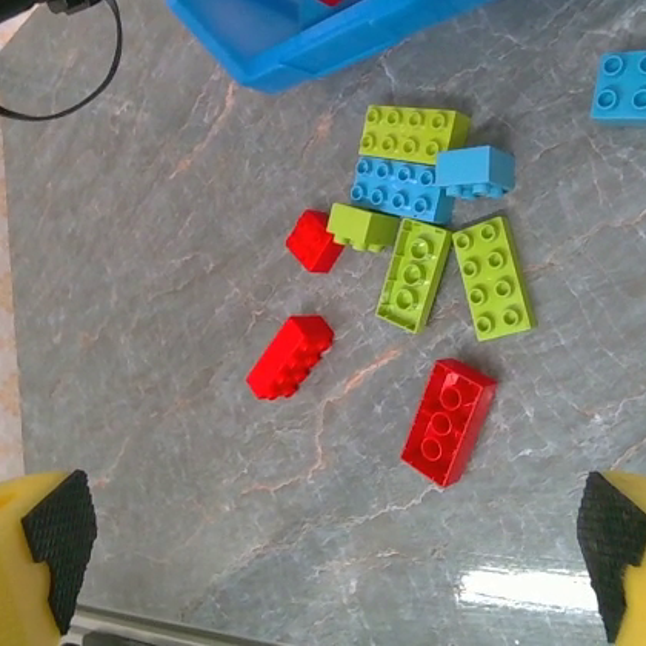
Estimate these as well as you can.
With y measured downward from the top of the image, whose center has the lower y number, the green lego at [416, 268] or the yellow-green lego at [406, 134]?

The yellow-green lego

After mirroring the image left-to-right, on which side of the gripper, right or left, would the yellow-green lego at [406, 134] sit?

Left

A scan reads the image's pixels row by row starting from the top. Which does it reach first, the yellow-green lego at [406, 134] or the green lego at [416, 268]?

The yellow-green lego

